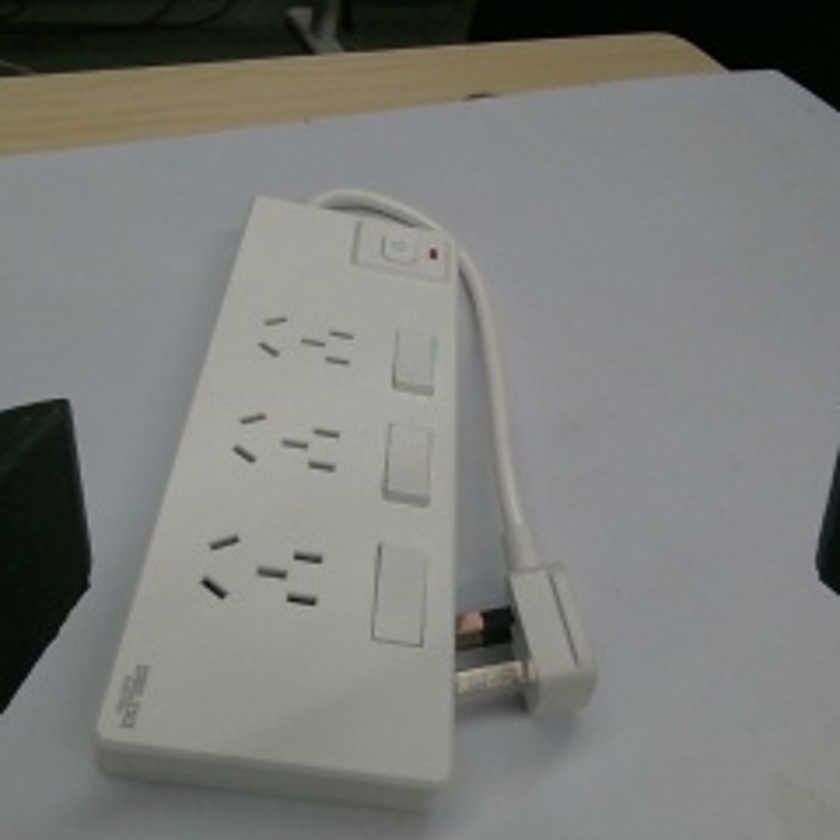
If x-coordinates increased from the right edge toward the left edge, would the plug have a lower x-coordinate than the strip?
yes

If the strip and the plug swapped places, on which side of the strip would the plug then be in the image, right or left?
left

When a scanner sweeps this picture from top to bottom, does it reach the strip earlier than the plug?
yes

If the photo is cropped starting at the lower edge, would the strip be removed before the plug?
no

